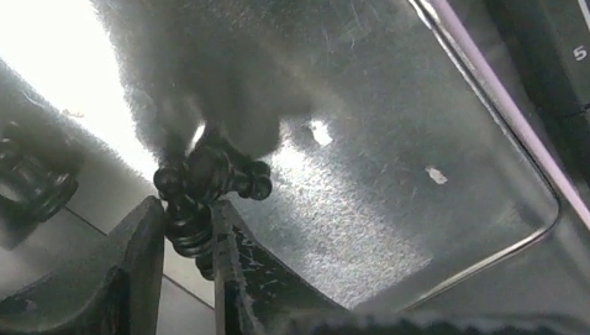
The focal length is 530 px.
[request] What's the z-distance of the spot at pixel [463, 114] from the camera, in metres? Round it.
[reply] ~0.16 m
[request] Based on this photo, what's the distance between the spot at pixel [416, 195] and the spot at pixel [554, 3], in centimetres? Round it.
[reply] ~7 cm
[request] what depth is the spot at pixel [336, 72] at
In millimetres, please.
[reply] ~144 mm
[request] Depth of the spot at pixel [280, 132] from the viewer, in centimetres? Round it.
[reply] ~15 cm
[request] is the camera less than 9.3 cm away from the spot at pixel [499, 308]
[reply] No
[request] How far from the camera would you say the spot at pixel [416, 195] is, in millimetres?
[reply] ~176 mm
